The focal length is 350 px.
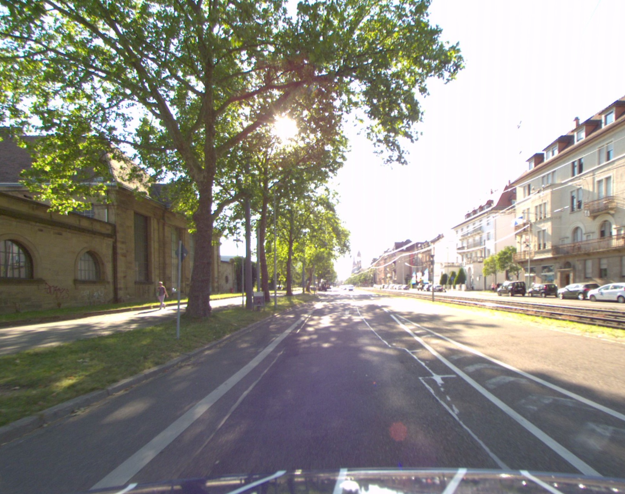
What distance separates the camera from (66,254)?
20.8m

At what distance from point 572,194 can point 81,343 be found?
44469mm

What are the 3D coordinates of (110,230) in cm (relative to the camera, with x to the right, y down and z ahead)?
(-1316, -89, 2499)

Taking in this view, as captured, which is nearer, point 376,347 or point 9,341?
point 376,347

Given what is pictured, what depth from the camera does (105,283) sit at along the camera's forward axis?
2372 centimetres

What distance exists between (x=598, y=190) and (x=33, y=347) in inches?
1692

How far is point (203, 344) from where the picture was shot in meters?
10.7

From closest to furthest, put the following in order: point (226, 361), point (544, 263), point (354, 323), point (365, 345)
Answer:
point (226, 361) → point (365, 345) → point (354, 323) → point (544, 263)

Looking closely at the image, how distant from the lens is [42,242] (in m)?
19.3

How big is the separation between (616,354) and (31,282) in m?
23.0

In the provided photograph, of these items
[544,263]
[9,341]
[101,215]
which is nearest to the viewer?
[9,341]

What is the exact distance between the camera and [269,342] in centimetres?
1158

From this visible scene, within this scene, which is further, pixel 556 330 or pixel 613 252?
pixel 613 252

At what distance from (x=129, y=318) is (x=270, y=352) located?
11.0 metres

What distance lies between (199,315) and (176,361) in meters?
5.50

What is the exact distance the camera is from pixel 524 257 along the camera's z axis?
44.2m

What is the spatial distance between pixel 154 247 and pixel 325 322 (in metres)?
19.7

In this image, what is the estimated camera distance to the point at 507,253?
53.6 m

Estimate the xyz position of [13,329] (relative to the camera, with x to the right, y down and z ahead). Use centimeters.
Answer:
(-1032, 297, 1299)

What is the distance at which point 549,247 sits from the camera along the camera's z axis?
38.8 metres

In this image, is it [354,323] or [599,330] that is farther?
[354,323]

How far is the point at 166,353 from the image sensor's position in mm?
9178

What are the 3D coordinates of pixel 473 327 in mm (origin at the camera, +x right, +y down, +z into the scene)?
(5844, 2887, 11917)
